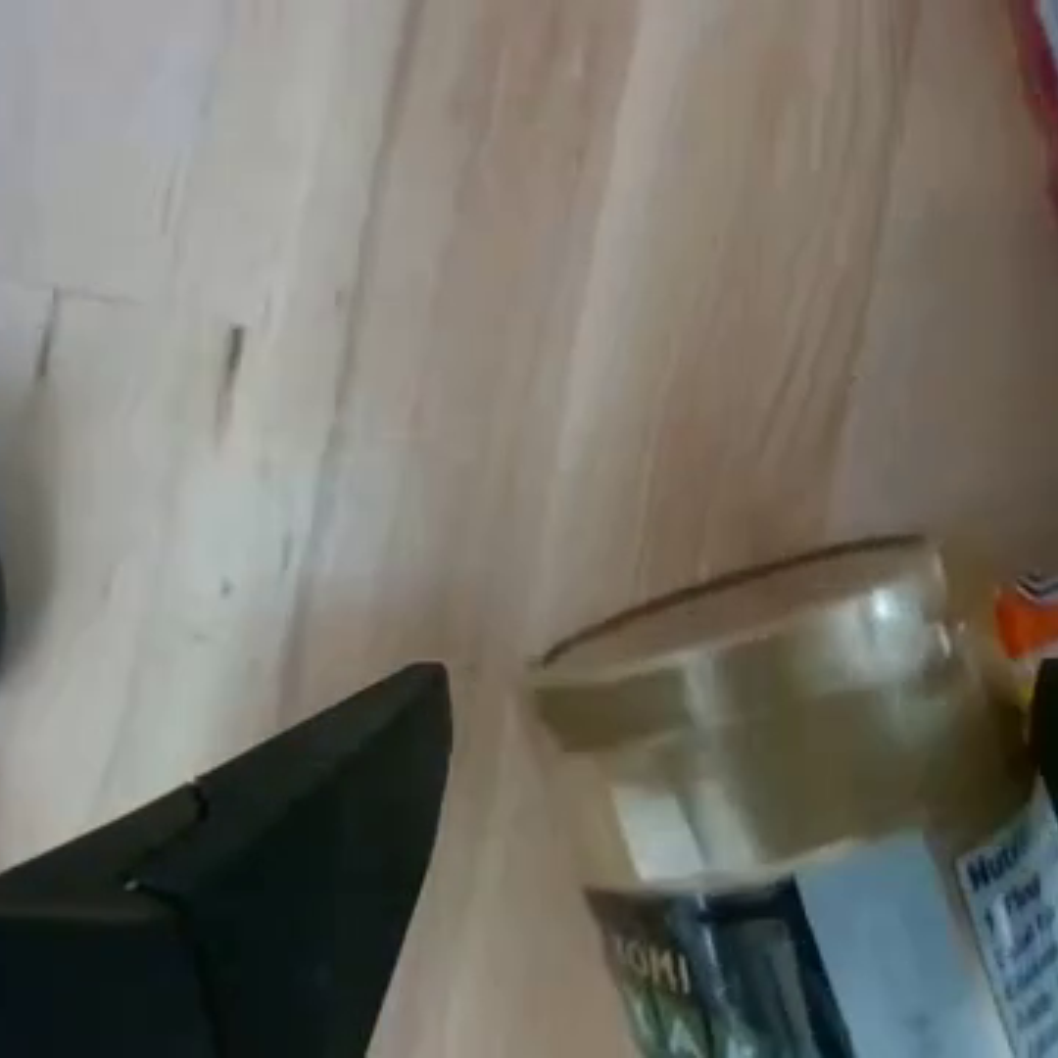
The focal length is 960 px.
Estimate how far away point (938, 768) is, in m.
0.095
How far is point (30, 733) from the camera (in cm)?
13.9
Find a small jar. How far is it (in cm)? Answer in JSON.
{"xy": [836, 897], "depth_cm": 9.2}
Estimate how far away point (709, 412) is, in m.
0.148
